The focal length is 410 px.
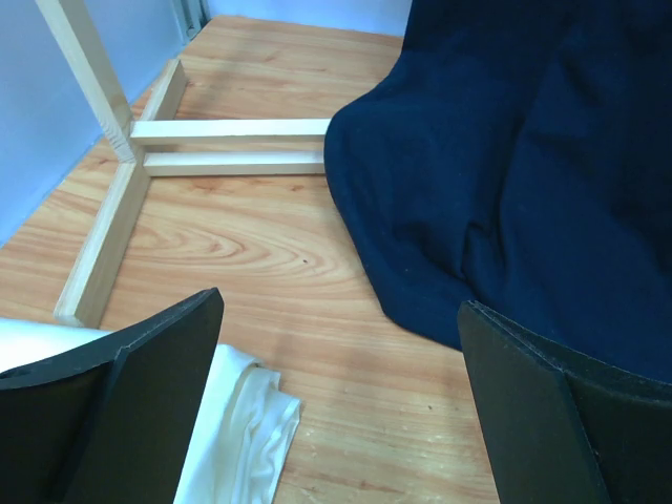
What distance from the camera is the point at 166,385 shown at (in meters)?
0.10

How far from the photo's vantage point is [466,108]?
28.3cm

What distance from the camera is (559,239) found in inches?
9.47

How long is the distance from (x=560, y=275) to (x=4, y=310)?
32.6cm

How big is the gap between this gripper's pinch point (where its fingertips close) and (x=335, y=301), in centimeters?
10.3

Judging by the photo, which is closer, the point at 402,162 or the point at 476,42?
the point at 402,162

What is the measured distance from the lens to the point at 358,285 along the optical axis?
0.26m

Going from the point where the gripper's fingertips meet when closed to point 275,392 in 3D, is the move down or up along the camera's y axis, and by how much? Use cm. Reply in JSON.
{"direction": "down", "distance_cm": 4.9}

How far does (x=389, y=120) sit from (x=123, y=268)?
0.20 m

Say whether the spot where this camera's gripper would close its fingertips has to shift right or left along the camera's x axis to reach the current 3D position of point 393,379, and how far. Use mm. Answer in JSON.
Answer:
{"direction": "right", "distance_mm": 28}

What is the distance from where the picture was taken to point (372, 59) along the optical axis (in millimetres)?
429

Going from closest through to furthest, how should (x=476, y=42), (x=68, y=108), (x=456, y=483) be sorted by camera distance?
(x=456, y=483), (x=476, y=42), (x=68, y=108)

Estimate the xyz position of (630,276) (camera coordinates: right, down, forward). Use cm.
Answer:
(16.0, 1.2, 22.6)

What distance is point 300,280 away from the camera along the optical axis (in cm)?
26.1

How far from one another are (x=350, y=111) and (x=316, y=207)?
0.232 ft

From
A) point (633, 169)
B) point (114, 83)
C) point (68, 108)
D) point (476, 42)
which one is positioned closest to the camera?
point (633, 169)

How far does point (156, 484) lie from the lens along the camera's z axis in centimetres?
10.1

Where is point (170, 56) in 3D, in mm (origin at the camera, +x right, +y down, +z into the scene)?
(-202, -235, 478)

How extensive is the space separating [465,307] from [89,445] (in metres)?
0.12

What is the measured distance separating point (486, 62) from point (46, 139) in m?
0.35

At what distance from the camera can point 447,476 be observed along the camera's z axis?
0.639 feet

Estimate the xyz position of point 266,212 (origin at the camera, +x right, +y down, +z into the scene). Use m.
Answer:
(-0.055, -0.031, 0.295)

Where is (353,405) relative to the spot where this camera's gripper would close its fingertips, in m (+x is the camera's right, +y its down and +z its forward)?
(0.006, 0.060, 0.065)

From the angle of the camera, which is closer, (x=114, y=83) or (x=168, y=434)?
(x=168, y=434)

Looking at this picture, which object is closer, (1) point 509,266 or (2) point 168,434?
(2) point 168,434

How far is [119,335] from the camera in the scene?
0.329 ft

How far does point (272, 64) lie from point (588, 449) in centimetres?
43.2
